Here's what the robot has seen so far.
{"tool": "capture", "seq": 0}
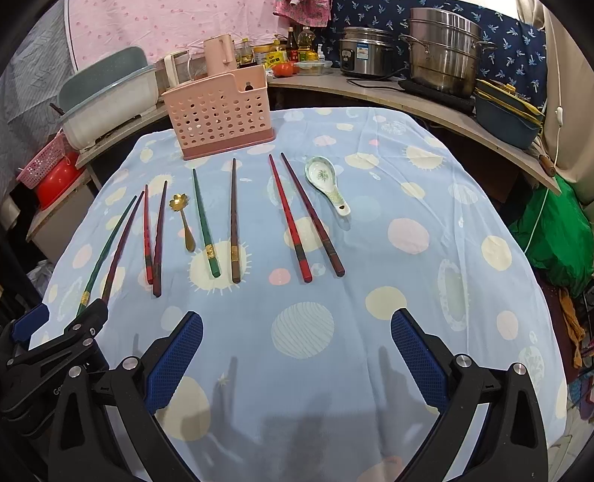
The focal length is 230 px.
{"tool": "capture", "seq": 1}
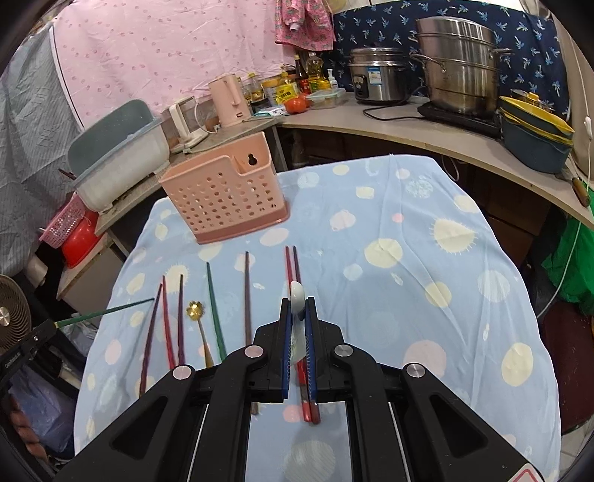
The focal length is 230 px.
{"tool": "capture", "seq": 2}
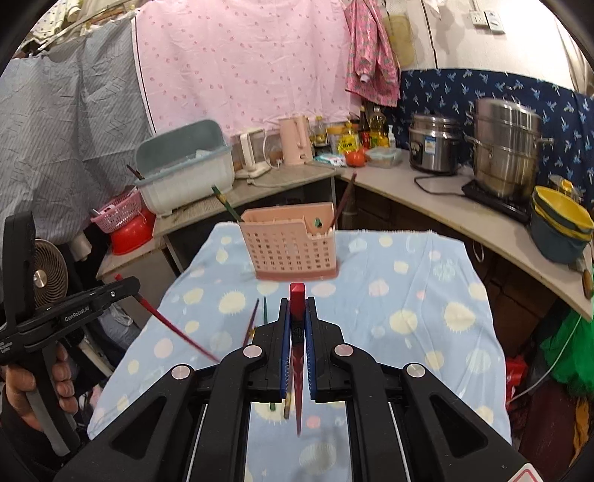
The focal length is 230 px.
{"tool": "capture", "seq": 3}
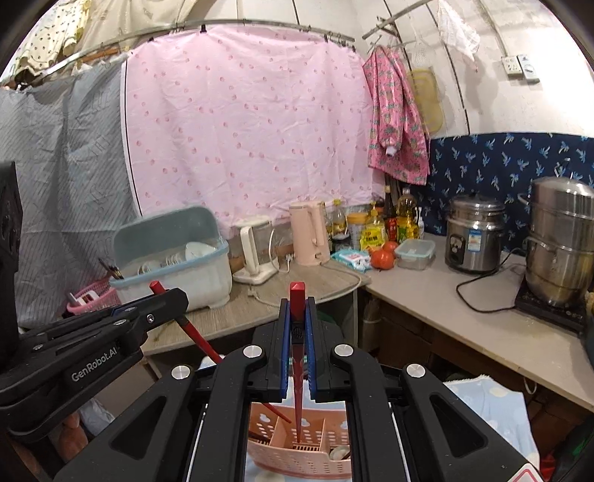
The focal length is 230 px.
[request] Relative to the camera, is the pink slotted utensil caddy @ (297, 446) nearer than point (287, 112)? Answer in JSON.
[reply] {"value": true}
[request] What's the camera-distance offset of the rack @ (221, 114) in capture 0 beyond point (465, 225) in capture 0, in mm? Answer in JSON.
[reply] {"value_mm": 125}
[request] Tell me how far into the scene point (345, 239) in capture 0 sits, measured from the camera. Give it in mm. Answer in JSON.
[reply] {"value_mm": 226}
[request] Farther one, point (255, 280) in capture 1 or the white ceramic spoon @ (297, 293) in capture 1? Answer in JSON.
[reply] {"value": "point (255, 280) in capture 1"}
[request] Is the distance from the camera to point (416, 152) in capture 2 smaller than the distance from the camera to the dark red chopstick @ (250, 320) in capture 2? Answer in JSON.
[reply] {"value": false}
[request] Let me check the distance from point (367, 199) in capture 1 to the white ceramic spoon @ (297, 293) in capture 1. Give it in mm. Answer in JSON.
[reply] {"value_mm": 303}
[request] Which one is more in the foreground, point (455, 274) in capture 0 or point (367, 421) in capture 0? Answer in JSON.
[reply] {"value": "point (367, 421) in capture 0"}
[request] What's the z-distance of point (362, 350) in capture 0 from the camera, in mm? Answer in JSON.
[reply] {"value_mm": 149}
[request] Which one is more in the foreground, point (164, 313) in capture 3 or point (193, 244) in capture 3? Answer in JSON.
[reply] {"value": "point (164, 313) in capture 3"}
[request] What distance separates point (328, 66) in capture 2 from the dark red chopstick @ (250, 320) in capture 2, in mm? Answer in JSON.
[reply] {"value_mm": 1375}
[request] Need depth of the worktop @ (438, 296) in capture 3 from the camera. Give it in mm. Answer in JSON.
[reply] {"value_mm": 601}
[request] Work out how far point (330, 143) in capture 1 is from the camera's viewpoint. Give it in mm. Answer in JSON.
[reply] {"value_mm": 866}
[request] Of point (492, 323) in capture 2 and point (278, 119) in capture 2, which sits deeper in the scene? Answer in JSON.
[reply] {"value": "point (278, 119) in capture 2"}
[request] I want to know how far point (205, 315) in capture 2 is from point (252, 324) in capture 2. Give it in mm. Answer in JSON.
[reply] {"value_mm": 111}
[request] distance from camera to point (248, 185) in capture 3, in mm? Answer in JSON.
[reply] {"value_mm": 899}
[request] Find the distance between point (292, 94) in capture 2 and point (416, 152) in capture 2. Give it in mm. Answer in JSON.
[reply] {"value_mm": 695}
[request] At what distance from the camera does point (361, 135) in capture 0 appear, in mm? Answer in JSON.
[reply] {"value_mm": 380}
